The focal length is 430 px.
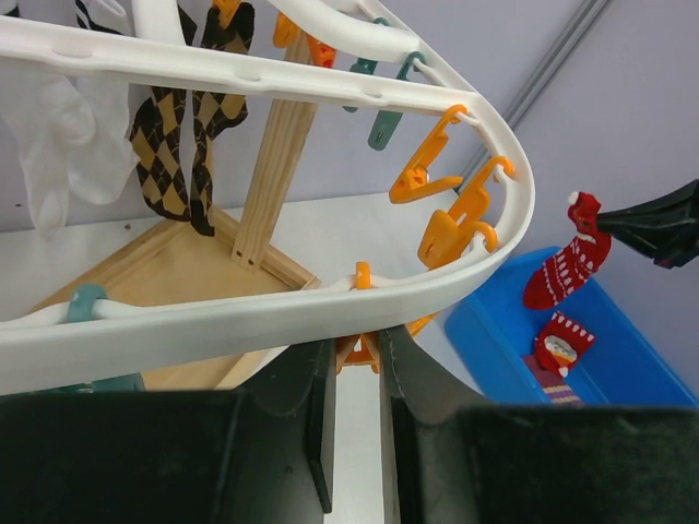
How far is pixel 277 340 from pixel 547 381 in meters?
0.736

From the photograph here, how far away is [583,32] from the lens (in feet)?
2.460

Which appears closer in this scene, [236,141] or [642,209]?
[642,209]

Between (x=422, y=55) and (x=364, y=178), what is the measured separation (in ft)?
1.957

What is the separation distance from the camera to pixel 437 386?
0.081m

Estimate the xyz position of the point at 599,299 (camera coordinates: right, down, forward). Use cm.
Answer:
(44.6, 6.8, 77.5)

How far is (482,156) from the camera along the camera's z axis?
971 mm

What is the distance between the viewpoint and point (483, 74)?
0.764 m

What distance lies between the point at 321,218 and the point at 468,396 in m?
0.747

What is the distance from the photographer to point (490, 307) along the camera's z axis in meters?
0.815

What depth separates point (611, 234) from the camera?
521mm

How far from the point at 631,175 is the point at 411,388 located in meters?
0.822

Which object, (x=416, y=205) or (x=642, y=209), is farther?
(x=416, y=205)

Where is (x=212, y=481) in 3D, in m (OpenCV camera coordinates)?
(-0.011, 0.016, 0.032)

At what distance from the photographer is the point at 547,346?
78.7 centimetres

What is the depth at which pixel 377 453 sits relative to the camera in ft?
1.877

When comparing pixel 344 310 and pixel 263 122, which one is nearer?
pixel 344 310
